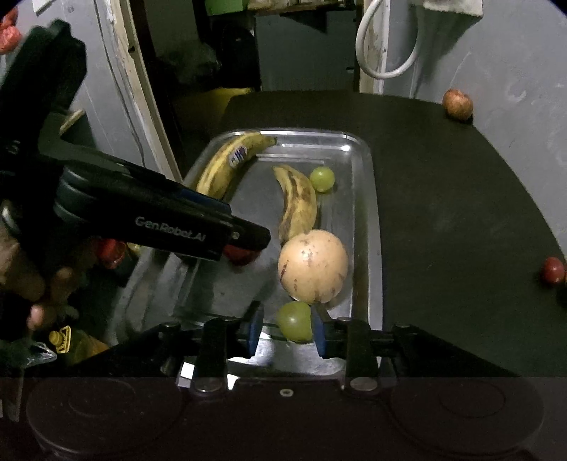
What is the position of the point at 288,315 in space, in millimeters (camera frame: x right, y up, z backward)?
(0, -47, -172)

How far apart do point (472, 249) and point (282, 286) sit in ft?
0.64

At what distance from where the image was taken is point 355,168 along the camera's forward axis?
290 mm

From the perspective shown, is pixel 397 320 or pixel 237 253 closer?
pixel 397 320

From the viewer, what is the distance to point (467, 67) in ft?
1.16

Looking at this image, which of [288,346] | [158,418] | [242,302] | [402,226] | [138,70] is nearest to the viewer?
[158,418]

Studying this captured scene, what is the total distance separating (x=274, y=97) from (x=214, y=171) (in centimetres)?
27.9

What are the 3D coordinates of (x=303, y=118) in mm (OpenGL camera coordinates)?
(24, 198, -383)

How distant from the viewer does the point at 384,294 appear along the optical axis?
20.2 cm

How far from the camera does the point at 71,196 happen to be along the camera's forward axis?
0.07 m

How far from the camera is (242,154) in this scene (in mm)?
289

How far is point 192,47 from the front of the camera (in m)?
1.27

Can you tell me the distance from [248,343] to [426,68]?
76.8 cm

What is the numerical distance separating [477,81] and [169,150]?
3.227 feet

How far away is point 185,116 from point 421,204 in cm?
173.2

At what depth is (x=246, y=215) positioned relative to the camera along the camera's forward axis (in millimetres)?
262

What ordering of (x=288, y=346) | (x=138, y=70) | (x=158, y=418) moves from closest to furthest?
(x=158, y=418) → (x=288, y=346) → (x=138, y=70)

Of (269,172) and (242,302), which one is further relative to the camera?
(269,172)

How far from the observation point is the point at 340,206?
26.1 cm

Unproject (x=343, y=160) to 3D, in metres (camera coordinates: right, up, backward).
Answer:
(0.068, 0.102, -0.307)

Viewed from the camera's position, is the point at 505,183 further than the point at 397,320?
Yes

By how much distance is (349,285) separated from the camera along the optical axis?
20.8cm

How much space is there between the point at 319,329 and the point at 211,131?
1855 millimetres
